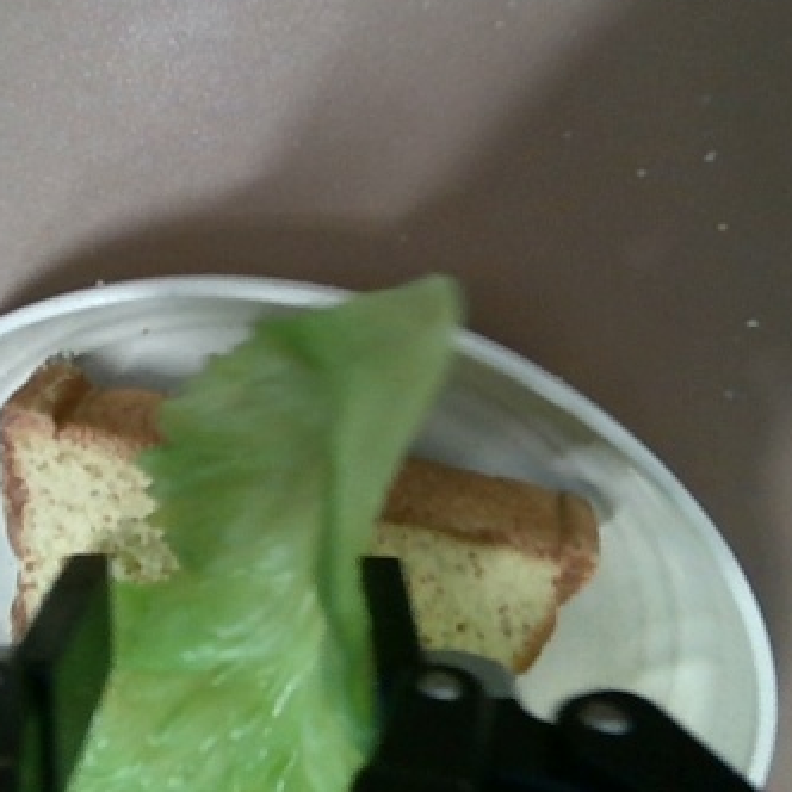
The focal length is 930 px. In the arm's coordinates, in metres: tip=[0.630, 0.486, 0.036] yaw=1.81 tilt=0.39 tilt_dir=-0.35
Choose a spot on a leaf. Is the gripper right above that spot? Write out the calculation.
Leaf: pixel (270, 511)
Where the gripper would land: (239, 607)
Offset right in the image ≈ 0.004 m
Offset up in the image ≈ 0.017 m
Image right, in the arm's axes = (cos(yaw), sin(yaw)) = (cos(1.81), sin(1.81)) = (-0.237, 0.972)
Image up, in the arm's axes = (-sin(yaw), cos(yaw)) = (-0.972, -0.237)
Move = offset right × image right + offset up × image up = 0.004 × (-0.237, 0.972) + 0.017 × (-0.972, -0.237) = (-0.017, 0.000) m
New position = tip + move = (0.630, 0.486) + (-0.017, 0.000) = (0.613, 0.486) m
Length of the move = √((-0.017)² + 0.000²) = 0.017 m
Lined up (within 0.02 m)? 0.017 < 0.02, so yes
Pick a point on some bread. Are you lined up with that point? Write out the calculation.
Bread: pixel (499, 568)
Where the gripper would land: (239, 607)
Offset right in the image ≈ 0.045 m
Offset up in the image ≈ 0.001 m
Image right, in the arm's axes = (cos(yaw), sin(yaw)) = (cos(1.81), sin(1.81)) = (-0.237, 0.972)
Image up, in the arm's axes = (-sin(yaw), cos(yaw)) = (-0.972, -0.237)
Move = offset right × image right + offset up × image up = 0.045 × (-0.237, 0.972) + 0.001 × (-0.972, -0.237) = (-0.012, 0.044) m
New position = tip + move = (0.630, 0.486) + (-0.012, 0.044) = (0.618, 0.530) m
Length of the move = √((-0.012)² + 0.044²) = 0.046 m
Lined up (within 0.02 m)? 0.046 ≥ 0.02, so no
